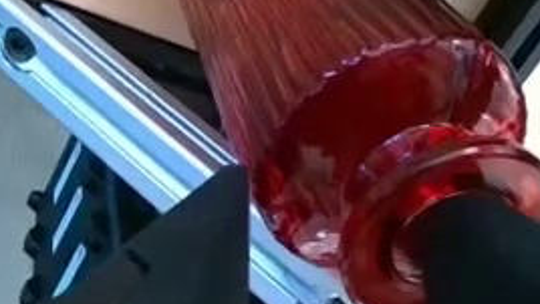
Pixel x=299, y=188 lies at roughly 4.1 in from the camera.
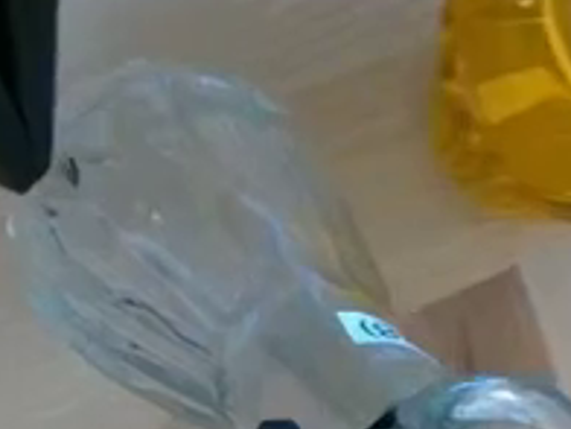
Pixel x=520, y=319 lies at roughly 11.8 in from the camera.
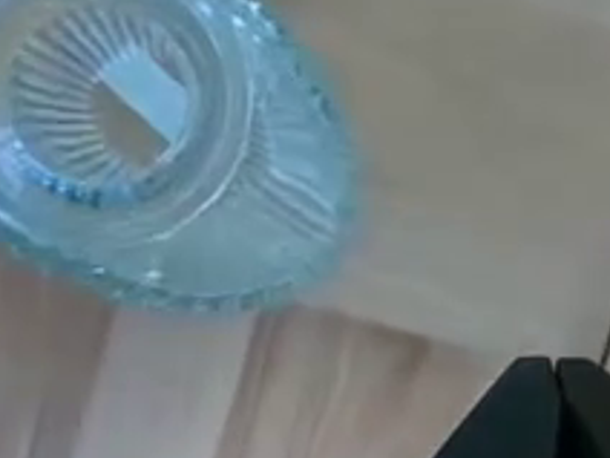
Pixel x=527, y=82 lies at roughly 7.5 in from the camera.
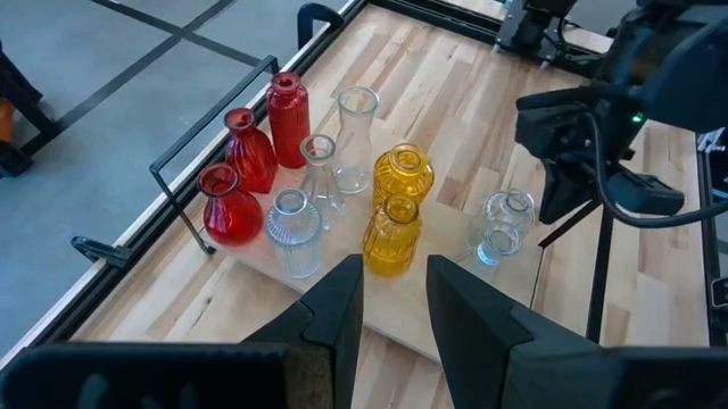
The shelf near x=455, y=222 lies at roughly 19.7 in from the camera.
